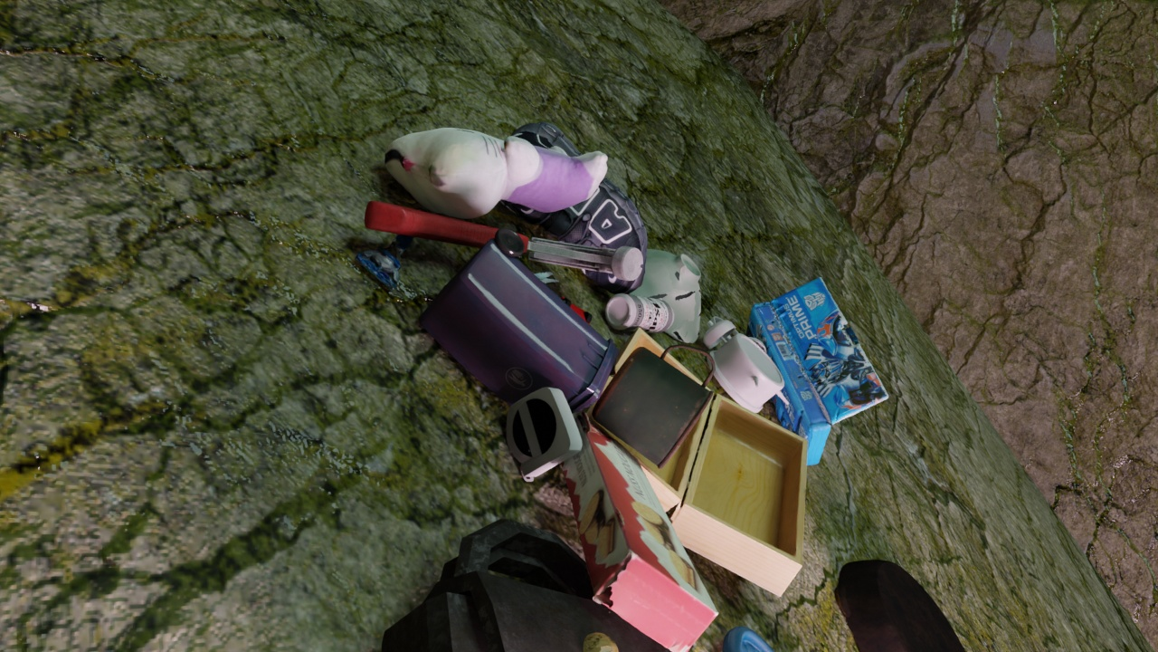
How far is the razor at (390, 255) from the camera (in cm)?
76.5
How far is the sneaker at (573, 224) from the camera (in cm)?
98.9
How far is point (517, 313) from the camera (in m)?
0.693
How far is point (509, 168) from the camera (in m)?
0.805
